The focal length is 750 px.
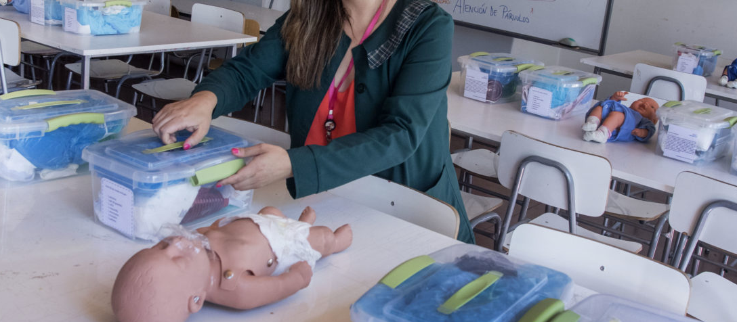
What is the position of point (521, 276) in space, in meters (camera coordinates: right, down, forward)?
(0.21, 0.16, 1.04)

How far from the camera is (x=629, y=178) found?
7.95ft

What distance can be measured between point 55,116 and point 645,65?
3416 millimetres

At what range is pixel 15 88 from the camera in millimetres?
3683

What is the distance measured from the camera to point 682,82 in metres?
4.00

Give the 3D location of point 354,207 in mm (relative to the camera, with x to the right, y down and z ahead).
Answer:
(-31, 103, 1679)

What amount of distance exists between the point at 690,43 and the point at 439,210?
14.0 feet

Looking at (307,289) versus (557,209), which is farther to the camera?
(557,209)

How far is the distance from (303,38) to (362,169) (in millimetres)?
460

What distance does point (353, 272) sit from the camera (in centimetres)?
136

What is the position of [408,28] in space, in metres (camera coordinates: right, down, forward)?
(0.09, -0.30, 1.70)

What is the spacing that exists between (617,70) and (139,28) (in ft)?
8.90

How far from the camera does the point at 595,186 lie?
93.1 inches

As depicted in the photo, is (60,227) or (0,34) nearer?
(60,227)

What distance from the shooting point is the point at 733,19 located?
5.13 metres

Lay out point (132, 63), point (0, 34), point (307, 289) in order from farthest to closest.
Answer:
point (132, 63) → point (0, 34) → point (307, 289)

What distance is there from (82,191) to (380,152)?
635 millimetres

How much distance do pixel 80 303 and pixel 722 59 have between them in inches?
191

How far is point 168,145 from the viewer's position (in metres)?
1.45

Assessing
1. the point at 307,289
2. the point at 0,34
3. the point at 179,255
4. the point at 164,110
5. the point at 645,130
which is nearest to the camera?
the point at 179,255

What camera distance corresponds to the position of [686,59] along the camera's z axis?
427cm

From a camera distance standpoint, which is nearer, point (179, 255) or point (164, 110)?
point (179, 255)

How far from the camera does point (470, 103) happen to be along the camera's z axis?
3184mm
